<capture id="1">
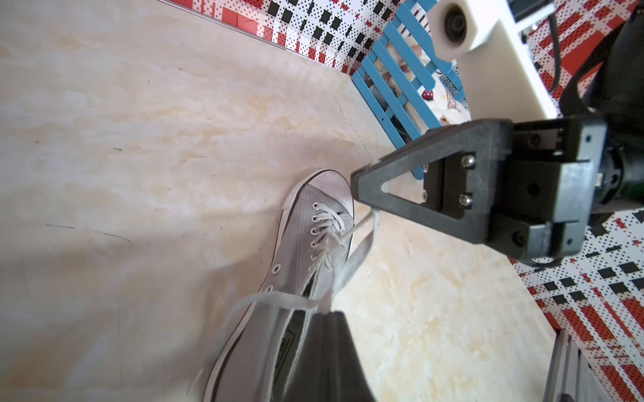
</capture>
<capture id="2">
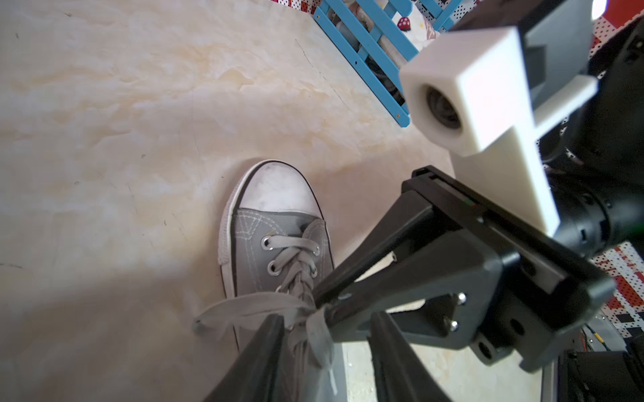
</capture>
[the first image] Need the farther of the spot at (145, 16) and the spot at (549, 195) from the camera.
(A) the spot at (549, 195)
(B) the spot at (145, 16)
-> (B)
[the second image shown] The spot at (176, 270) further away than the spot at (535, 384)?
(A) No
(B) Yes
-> (A)
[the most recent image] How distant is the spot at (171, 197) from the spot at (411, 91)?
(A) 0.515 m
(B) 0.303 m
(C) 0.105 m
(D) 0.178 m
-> (D)
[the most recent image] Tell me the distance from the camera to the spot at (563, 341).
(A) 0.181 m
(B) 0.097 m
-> (B)
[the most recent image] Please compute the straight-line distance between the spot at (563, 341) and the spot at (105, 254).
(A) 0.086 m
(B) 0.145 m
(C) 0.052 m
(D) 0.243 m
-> (D)
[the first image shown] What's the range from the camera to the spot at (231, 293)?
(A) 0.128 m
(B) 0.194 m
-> (B)
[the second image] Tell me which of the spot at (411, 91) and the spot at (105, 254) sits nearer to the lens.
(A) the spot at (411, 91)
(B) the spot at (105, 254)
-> (A)
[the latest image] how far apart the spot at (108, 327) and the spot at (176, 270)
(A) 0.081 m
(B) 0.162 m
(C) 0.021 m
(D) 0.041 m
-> (D)
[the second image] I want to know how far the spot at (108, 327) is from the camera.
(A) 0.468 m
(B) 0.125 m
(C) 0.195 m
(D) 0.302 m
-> (B)
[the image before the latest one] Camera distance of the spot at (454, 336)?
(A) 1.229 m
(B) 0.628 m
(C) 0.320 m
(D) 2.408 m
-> (C)
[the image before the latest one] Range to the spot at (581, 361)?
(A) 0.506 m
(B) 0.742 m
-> (A)
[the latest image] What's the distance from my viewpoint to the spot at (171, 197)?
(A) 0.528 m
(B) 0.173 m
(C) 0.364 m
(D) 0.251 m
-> (B)
